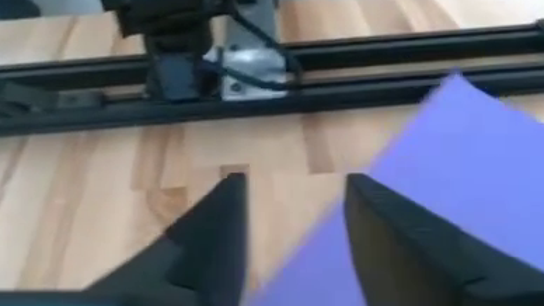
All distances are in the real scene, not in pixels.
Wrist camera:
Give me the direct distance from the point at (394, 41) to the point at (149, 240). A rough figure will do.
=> roughly 0.29 metres
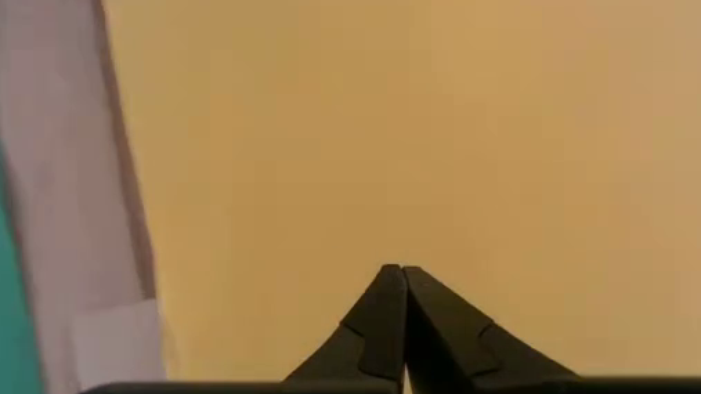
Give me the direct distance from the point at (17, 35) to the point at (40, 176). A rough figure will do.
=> roughly 0.05 metres
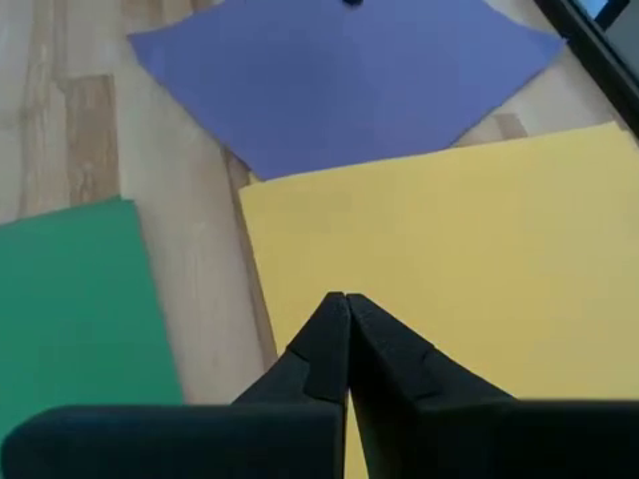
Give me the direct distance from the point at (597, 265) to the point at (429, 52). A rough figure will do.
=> roughly 0.22 metres
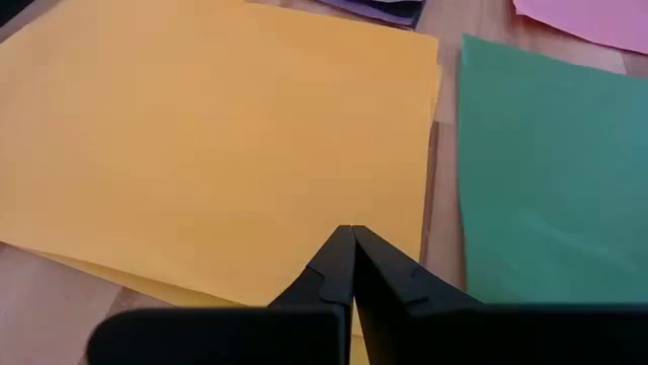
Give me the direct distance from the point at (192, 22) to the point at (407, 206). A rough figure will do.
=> roughly 0.23 metres
